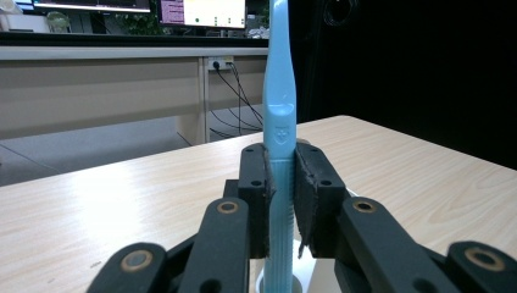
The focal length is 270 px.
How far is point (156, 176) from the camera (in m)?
0.382
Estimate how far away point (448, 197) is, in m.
0.371
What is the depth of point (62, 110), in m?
1.236
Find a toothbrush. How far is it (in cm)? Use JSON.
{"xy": [278, 151], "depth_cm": 9.7}
